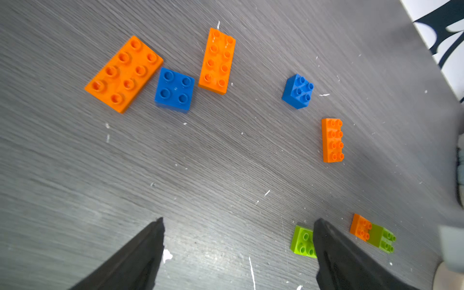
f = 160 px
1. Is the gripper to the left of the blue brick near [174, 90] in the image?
no
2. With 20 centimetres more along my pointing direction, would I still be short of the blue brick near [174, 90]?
no
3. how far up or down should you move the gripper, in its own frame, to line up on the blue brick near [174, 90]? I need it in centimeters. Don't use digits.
six centimetres up
